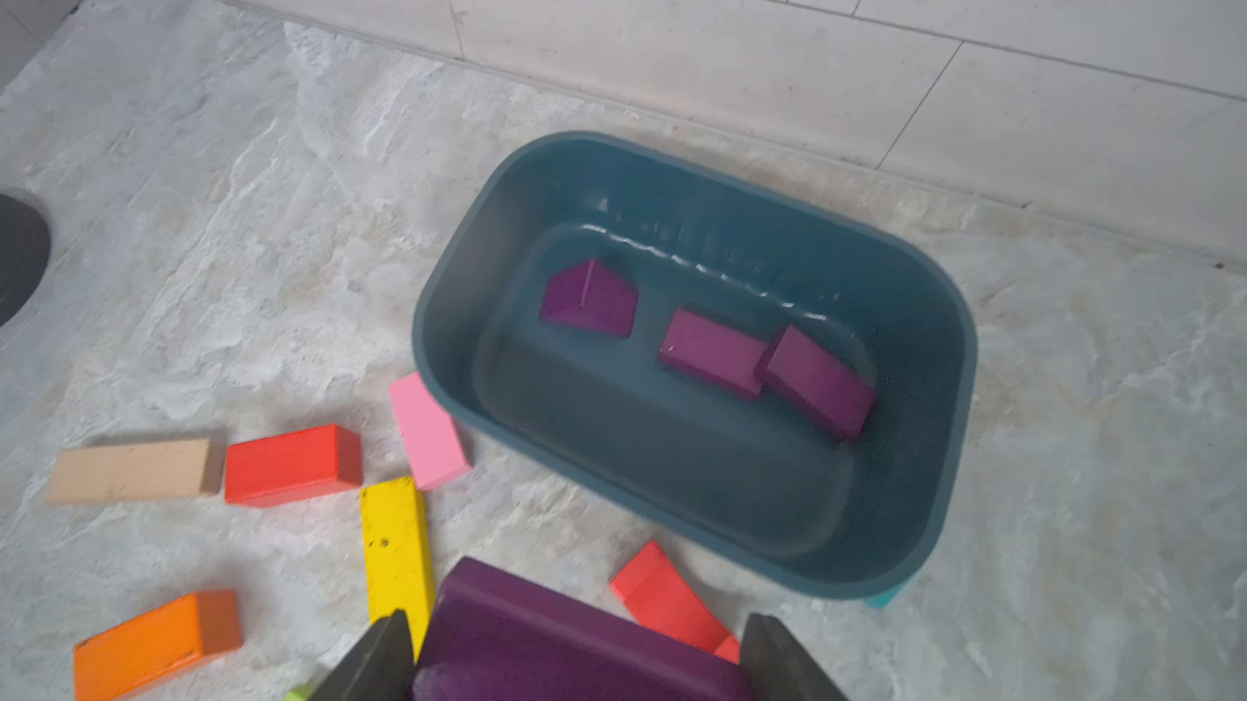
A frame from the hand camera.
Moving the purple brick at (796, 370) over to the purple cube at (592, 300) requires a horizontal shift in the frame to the left.
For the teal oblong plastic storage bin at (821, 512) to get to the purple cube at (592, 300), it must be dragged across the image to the left.
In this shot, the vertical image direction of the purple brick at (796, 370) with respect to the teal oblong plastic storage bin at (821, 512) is up.
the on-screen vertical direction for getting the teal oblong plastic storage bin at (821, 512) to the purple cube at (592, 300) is up
